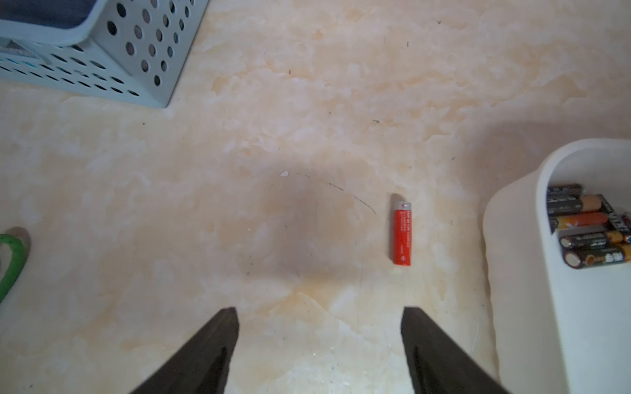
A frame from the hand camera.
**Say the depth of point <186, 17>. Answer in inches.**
8.3 in

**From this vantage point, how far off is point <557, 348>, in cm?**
10.9 cm

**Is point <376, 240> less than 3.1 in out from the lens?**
no

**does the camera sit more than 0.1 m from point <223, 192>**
yes

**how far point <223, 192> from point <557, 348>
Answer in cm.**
22.9 cm

